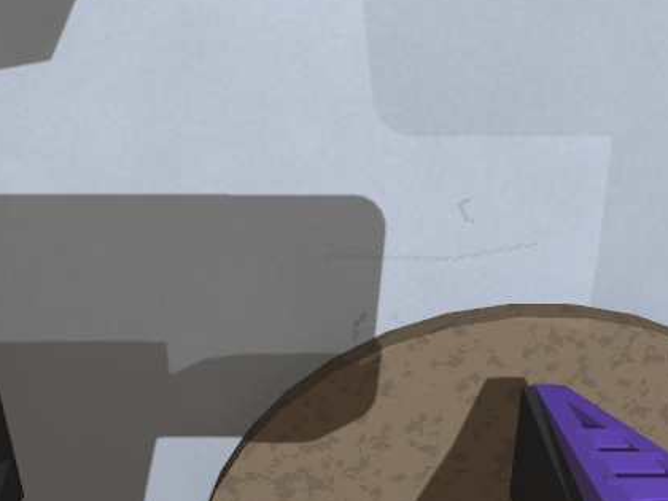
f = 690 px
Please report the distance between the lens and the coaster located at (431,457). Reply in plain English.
0.099 m.
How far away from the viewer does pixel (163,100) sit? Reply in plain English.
0.084 m or so.
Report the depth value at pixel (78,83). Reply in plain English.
The camera is 0.083 m from pixel (78,83).
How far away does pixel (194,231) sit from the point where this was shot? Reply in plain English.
That's 0.090 m.
